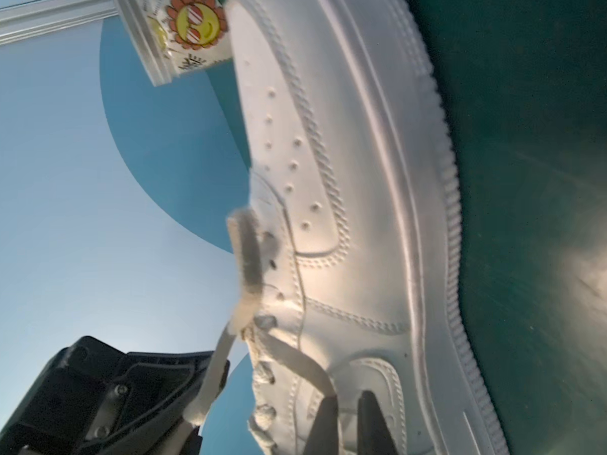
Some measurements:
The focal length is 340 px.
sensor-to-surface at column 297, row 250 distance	4.7 in
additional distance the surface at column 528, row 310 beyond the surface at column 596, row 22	2.1 in
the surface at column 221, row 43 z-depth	9.9 in
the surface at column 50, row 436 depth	7.3 in
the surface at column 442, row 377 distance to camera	6.0 in
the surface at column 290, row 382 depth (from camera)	5.4 in
